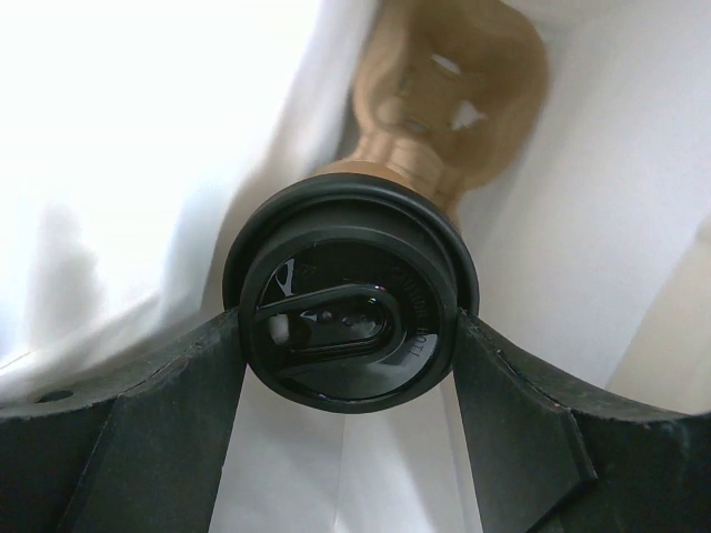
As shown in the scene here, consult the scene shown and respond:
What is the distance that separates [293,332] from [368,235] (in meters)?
0.042

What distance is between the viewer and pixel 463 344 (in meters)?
0.130

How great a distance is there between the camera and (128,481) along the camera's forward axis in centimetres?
7.5

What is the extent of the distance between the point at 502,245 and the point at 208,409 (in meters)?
0.170

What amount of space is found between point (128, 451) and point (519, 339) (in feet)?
0.600

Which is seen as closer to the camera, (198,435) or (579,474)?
(579,474)

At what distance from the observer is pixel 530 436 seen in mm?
77

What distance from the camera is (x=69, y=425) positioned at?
60mm

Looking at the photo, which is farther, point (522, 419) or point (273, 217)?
point (273, 217)

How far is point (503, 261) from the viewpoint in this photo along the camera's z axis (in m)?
0.229

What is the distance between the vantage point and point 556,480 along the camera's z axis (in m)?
0.067

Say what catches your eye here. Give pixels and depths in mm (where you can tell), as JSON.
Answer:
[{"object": "takeout coffee", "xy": [350, 295], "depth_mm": 135}, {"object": "brown pulp carrier", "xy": [449, 90]}]

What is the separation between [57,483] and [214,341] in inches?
2.25

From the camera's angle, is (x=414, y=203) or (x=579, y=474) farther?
(x=414, y=203)

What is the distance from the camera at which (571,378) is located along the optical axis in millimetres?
88

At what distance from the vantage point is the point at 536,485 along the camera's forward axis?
0.245 feet

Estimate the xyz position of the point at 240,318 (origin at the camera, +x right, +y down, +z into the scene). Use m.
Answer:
(-0.039, 0.017, 0.137)

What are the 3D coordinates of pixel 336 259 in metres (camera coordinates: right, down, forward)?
(-0.008, -0.002, 0.133)
